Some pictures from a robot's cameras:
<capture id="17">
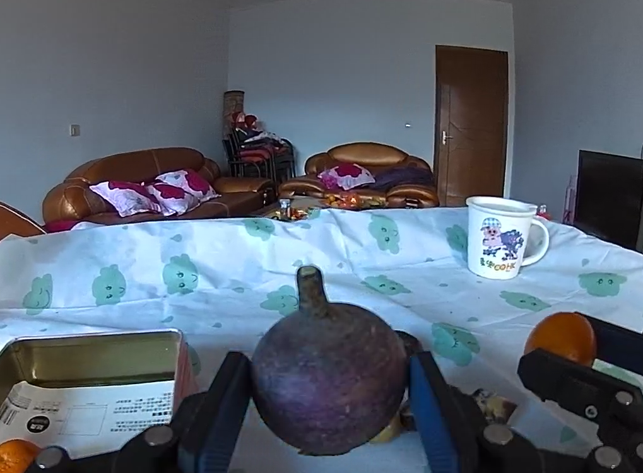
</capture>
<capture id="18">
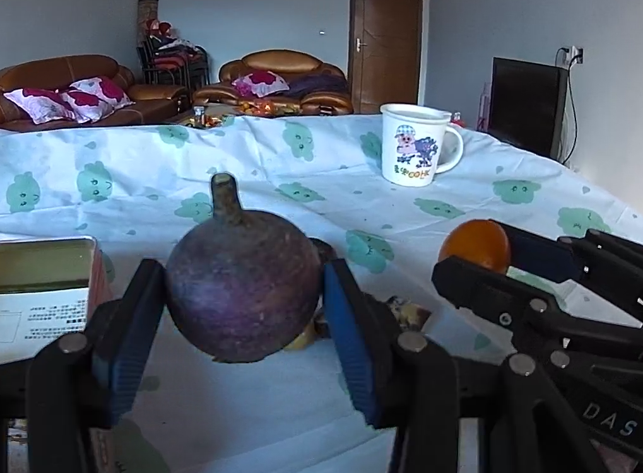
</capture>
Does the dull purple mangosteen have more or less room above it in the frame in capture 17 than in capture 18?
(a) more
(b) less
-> a
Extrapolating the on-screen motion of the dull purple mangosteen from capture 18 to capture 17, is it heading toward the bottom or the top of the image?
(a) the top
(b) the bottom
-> b
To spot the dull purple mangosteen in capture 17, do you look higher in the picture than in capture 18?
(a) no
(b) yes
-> a
